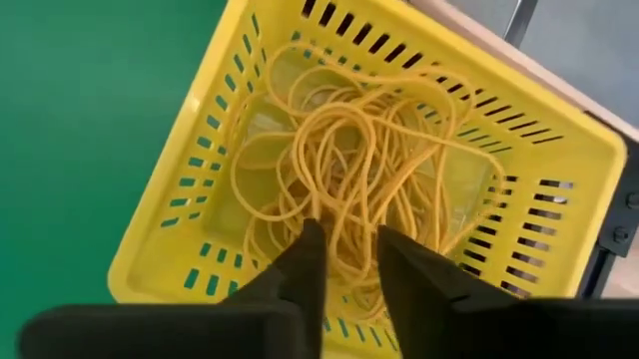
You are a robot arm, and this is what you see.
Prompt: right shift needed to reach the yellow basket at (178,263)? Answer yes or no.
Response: no

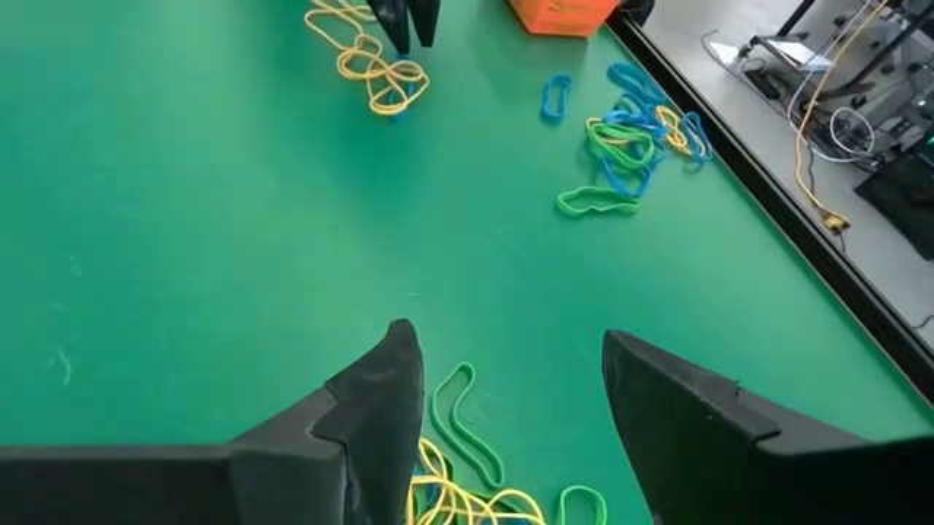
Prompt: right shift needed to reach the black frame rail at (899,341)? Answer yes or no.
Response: yes

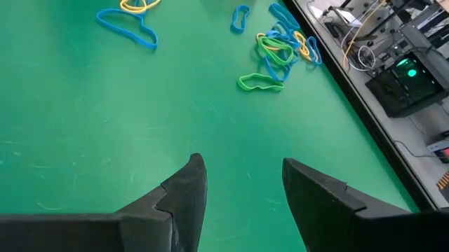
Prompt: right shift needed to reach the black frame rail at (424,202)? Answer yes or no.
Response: yes

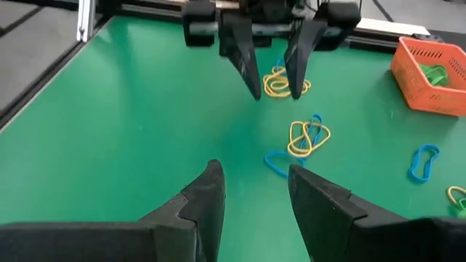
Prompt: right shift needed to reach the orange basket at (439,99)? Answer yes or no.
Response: yes

